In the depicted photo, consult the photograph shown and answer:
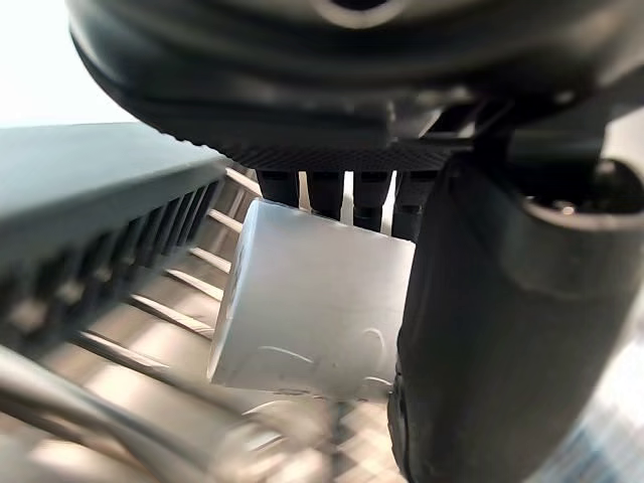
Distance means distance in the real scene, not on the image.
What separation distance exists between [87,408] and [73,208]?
0.093 m

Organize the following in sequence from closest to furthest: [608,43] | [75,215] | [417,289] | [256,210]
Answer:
[608,43], [417,289], [256,210], [75,215]

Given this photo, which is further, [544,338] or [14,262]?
[14,262]

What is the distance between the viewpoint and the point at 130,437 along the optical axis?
0.156 metres

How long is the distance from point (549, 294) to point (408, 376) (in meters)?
0.036

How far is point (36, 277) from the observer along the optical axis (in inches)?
4.41

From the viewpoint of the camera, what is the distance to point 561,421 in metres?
0.056

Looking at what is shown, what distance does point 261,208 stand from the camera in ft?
0.310

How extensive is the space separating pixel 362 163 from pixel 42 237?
12.0 cm

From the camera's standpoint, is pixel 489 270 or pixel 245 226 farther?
pixel 245 226

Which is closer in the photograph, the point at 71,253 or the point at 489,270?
the point at 489,270

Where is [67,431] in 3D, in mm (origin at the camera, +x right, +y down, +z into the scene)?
(-120, 79, 133)

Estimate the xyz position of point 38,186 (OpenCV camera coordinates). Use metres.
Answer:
(-0.107, -0.025, 0.108)

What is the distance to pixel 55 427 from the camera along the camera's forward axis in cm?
12.9

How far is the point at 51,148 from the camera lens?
5.13 inches

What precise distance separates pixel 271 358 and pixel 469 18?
0.087 metres

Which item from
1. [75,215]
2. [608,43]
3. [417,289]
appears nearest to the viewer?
[608,43]

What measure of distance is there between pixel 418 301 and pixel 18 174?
0.476ft

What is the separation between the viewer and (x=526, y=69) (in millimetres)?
39

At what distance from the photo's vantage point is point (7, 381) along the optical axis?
0.107 meters

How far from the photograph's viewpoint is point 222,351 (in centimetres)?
8.8

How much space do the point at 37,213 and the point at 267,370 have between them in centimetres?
9.7

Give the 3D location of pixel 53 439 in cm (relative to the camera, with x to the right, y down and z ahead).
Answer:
(-12.3, 8.0, 12.8)
